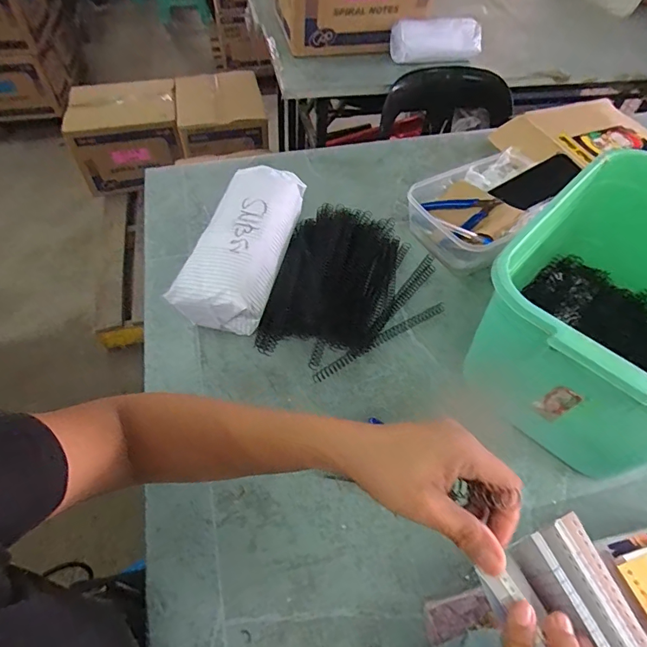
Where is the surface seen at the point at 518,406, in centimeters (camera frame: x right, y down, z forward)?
(20.9, 8.8, 46.6)

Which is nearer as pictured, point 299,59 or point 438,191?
point 438,191

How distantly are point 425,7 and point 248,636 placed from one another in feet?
5.531

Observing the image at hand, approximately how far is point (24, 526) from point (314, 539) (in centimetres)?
25.0

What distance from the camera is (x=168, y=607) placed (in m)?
0.395

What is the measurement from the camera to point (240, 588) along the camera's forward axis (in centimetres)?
40.3

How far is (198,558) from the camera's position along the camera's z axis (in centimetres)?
41.6

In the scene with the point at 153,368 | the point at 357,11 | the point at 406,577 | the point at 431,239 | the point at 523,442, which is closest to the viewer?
the point at 406,577

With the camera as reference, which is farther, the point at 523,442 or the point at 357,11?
the point at 357,11

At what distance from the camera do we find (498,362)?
1.536 ft

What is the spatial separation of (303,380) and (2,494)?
12.32 inches

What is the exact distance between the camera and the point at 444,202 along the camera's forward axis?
0.675 metres

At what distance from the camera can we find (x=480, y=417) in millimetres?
499

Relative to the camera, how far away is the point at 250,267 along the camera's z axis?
0.537 metres

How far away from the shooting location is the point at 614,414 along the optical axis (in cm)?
38.5

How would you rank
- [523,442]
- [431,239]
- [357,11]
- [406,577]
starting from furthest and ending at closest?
[357,11] → [431,239] → [523,442] → [406,577]

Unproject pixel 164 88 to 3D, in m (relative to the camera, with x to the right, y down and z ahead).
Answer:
(-0.768, -1.137, 2.100)

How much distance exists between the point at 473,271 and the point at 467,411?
222mm

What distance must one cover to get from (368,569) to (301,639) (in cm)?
8.2

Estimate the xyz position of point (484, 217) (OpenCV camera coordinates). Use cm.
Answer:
(24.7, -16.4, 66.9)

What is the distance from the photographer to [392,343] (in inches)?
22.19

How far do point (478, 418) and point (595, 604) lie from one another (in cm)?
25.5
